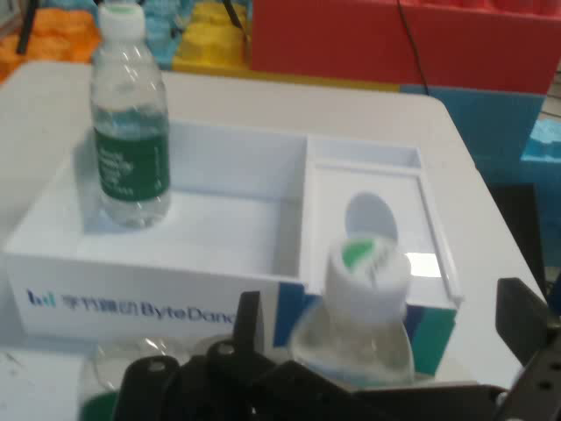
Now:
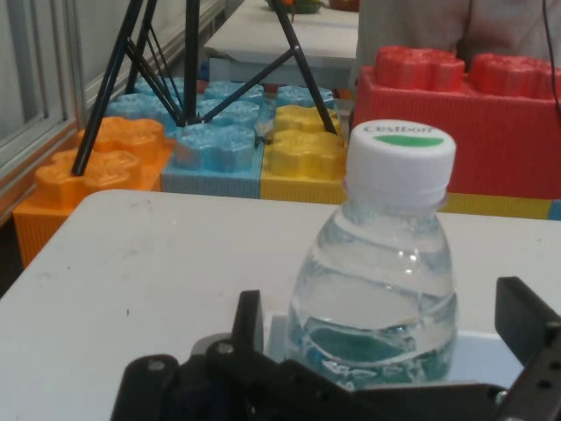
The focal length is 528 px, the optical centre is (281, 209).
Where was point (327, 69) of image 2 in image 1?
out of view
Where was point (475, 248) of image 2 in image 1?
[288, 105]
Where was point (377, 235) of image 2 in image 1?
[118, 57]
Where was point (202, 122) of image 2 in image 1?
hidden
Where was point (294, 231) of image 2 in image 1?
[167, 91]
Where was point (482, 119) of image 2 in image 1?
[343, 17]
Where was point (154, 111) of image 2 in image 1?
[87, 4]
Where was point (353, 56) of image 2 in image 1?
out of view
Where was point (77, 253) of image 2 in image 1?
[15, 100]
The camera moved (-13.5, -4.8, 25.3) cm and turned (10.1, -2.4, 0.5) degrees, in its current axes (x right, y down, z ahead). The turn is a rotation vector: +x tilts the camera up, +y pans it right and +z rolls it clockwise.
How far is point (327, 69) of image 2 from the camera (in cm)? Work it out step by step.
Same point in image 1: out of view, so can't triangulate
Depth by eye ≈ 122.6 cm
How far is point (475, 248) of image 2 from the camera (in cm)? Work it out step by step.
Same point in image 1: (288, 105)
Lens distortion: small
Without the rotation = (288, 105) rotated by (-10.1, 2.4, -0.5) degrees = (309, 199)
Disparity in x = 309 − 475 = -166 px
Pixels from centre = 309 − 281 = 28 px
Depth = (focal length × move right − pixels from centre × move ahead) / disparity = (528 × (-13.5) − 28 × 25.3) / (-166) = (-7128 − 708.4) / (-166) = -7836.4 / (-166) = 47.2 cm
